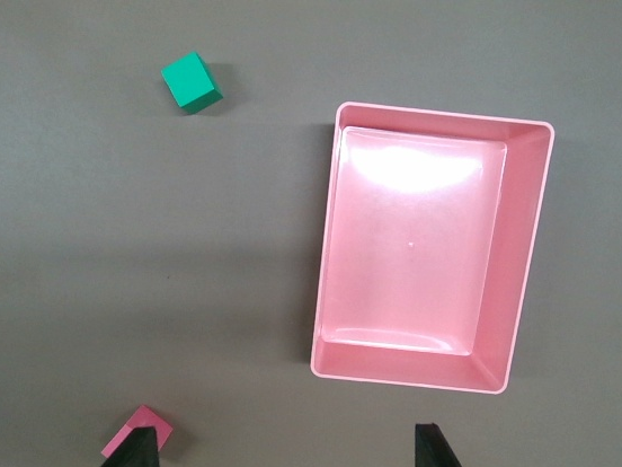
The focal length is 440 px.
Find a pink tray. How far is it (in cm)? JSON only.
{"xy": [432, 214], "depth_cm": 59.3}
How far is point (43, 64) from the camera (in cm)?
57.0
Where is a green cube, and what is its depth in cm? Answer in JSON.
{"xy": [189, 79], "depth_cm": 52.5}
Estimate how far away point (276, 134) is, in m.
0.580
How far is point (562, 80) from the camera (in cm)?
55.7
